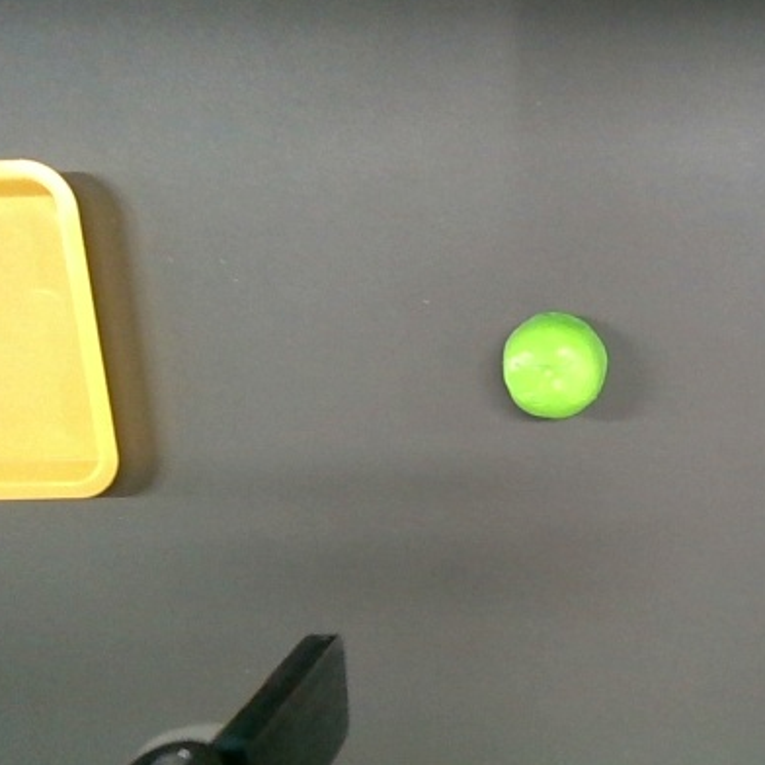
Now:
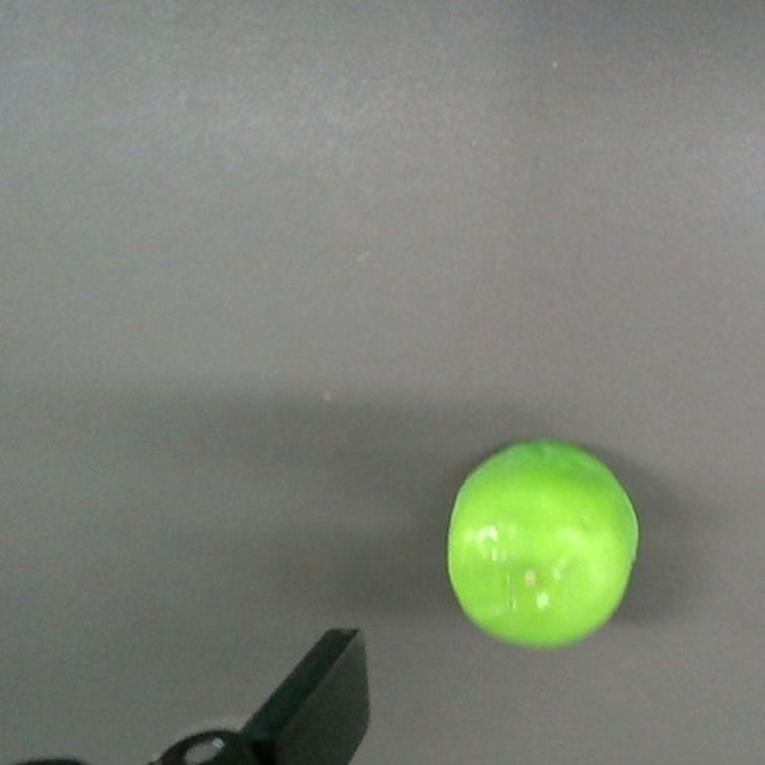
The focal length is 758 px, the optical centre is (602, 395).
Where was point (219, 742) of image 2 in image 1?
on the gripper
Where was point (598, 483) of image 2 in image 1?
[581, 327]
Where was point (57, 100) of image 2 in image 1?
[271, 151]
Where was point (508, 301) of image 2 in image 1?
[525, 240]
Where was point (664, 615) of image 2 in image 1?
[629, 414]
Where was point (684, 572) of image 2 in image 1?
[638, 388]
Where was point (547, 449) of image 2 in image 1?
[552, 314]
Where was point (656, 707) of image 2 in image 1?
[630, 470]
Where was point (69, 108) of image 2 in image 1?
[277, 155]
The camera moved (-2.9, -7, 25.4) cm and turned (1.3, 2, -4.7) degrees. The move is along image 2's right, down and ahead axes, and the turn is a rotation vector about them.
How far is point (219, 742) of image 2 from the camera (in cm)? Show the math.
Same point in image 1: it moves with the camera, so can't triangulate
Depth by eye ≈ 11.0 cm
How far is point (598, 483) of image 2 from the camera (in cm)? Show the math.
Same point in image 1: (581, 327)
Lens distortion: small
With the camera's turn undone = (581, 327) rotated by (-1.3, -2, 4.7) degrees = (560, 342)
Parallax in y = 342 - 483 = -141 px
Pixels from centre = 342 - 395 = -53 px
Depth = (focal length * move down - pixels from centre * move ahead) / parallax = (758 * (-7) - (-53) * 25.4) / (-141) = (-5306 - (-1346.2)) / (-141) = -3959.8 / (-141) = 28.1 cm
